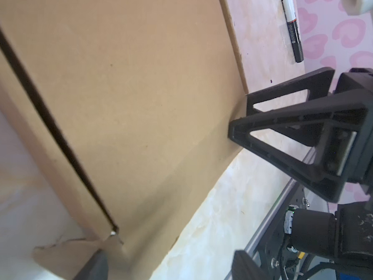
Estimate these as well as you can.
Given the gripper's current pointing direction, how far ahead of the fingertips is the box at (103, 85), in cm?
2.7 centimetres
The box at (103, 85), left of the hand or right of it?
left
